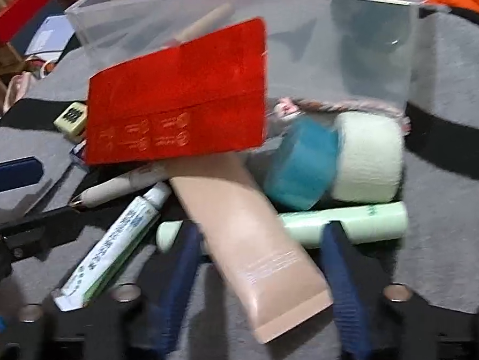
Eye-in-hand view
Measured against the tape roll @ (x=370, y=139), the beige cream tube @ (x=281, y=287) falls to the left in the image.
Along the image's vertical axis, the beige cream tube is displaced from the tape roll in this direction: down.
